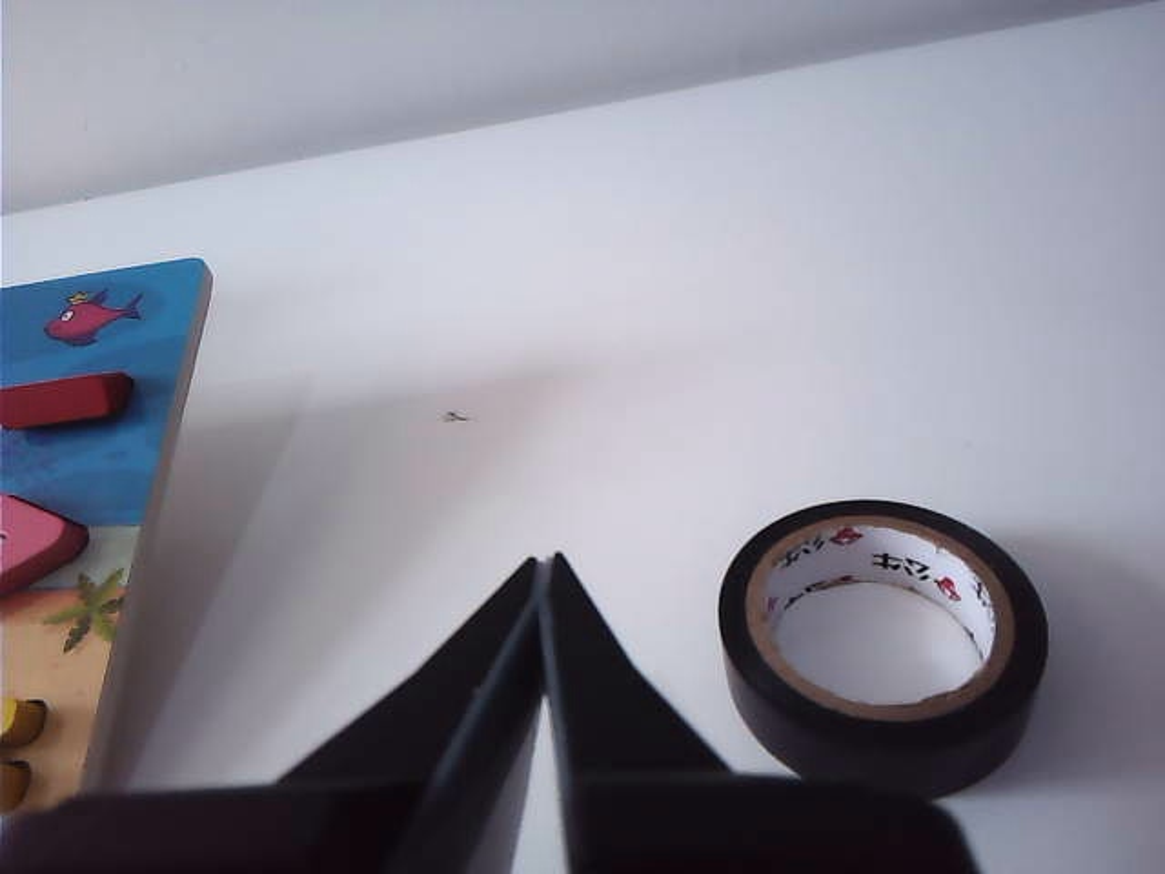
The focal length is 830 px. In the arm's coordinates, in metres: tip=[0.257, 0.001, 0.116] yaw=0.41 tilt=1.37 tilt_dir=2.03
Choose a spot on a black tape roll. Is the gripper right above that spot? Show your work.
Black tape roll: at (932, 745)
Going straight down, the gripper lands at: (595, 774)
Error right in the picture ≈ 0.062 m
Error up in the picture ≈ -0.012 m (measured in the arm's xy plane; from this camera angle, the point appears above the landing spot)
Picture right, in the arm's axes = (cos(yaw), sin(yaw)) = (cos(0.41), sin(0.41)) = (0.917, 0.399)
Picture up, in the arm's axes = (-sin(yaw), cos(yaw)) = (-0.399, 0.917)
Move = error right × picture right + error up × picture up = 0.062 × (0.917, 0.399) + (-0.012) × (-0.399, 0.917) = (0.062, 0.014) m
Target = tip + move = (0.257, 0.001) + (0.062, 0.014) = (0.319, 0.015) m
Length of the move = √(0.062² + 0.014²) = 0.064 m
Lined up (within 0.02 m)? 0.064 ≥ 0.02, so no
